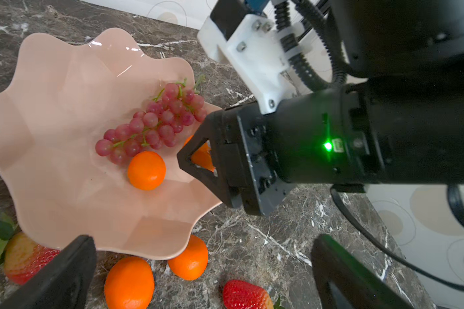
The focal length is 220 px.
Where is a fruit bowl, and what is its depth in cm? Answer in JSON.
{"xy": [77, 91], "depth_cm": 26.6}
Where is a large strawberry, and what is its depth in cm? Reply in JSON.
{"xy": [248, 301], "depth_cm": 23.7}
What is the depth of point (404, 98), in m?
0.101
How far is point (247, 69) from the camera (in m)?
0.160
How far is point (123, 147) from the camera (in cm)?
26.1
